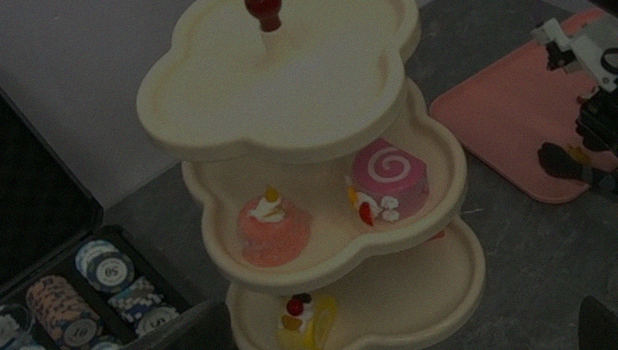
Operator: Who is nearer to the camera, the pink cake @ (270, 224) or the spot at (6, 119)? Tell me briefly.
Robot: Should be the pink cake @ (270, 224).
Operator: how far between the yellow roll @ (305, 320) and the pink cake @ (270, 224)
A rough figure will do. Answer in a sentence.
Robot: The distance is about 104 mm.
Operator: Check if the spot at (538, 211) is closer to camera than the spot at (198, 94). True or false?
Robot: False.
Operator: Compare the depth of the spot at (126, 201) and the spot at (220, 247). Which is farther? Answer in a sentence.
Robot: The spot at (126, 201) sits farther back.
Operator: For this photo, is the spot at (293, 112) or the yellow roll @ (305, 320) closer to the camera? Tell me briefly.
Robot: Going with the spot at (293, 112).
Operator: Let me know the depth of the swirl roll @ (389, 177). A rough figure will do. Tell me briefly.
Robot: Estimated at 448 mm.
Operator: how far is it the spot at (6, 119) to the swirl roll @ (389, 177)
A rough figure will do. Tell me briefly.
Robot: Best guess: 380 mm.
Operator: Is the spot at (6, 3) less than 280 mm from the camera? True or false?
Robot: False.
